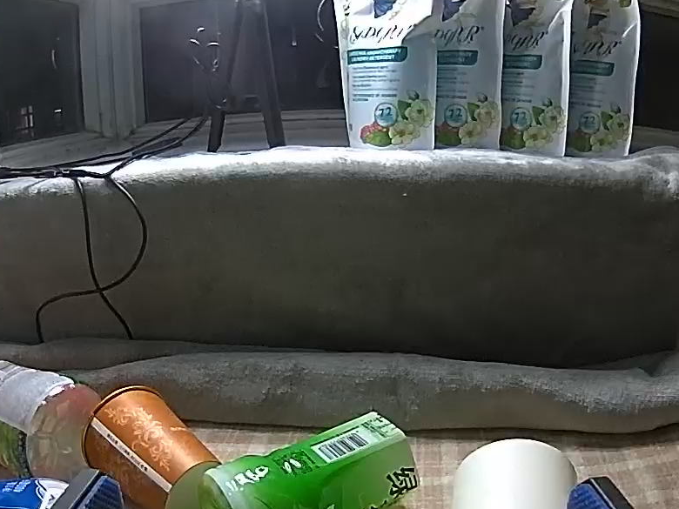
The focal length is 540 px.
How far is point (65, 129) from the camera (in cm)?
103.5
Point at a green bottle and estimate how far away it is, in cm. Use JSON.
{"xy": [267, 507], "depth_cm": 25.7}
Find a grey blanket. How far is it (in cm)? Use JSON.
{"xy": [209, 382], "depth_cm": 41.1}
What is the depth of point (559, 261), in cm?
39.2
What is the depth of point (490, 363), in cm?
39.0
